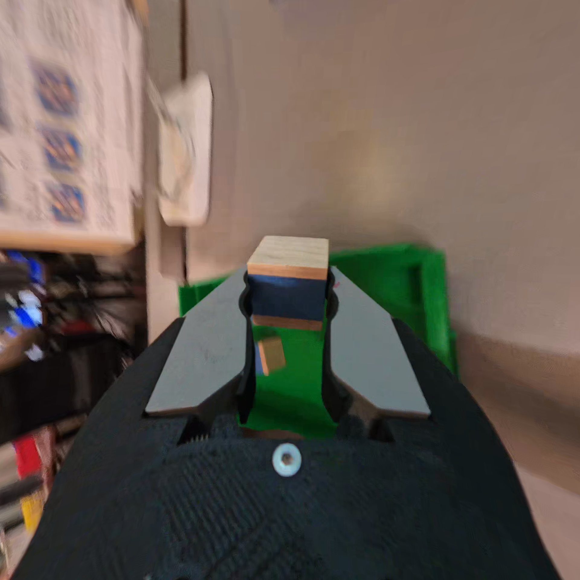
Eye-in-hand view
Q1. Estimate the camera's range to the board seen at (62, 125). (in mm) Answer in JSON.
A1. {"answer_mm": 272}

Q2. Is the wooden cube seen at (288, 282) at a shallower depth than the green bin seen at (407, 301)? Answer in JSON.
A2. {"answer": true}

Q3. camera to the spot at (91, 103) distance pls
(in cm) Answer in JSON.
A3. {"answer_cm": 27.9}

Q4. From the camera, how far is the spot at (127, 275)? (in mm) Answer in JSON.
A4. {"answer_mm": 2306}

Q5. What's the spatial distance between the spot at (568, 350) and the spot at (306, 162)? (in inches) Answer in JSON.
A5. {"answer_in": 11.9}

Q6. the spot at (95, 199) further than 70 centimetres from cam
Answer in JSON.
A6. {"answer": false}

